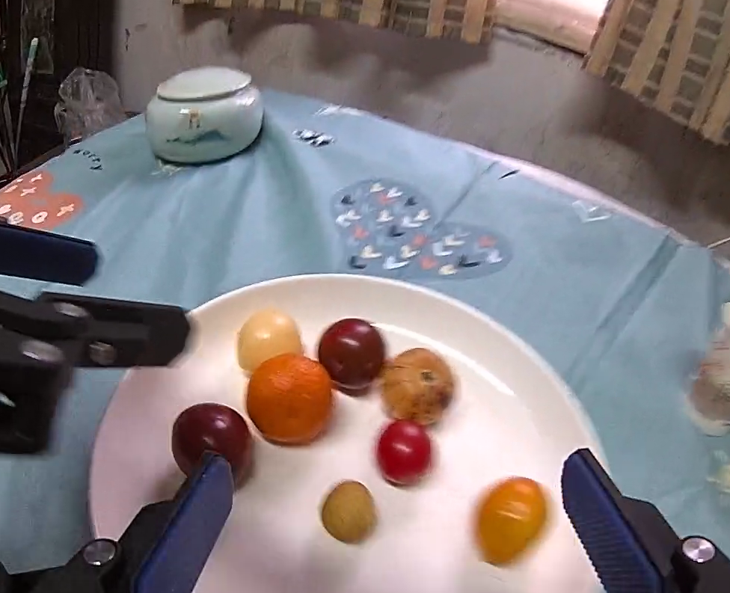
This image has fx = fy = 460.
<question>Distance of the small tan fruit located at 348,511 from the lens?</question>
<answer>7.3in</answer>
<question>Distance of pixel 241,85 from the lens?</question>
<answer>18.0in</answer>
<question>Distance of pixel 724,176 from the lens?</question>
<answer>29.3in</answer>
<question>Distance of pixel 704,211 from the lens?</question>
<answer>31.8in</answer>
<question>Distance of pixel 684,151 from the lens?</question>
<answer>30.4in</answer>
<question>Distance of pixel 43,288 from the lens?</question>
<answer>11.7in</answer>
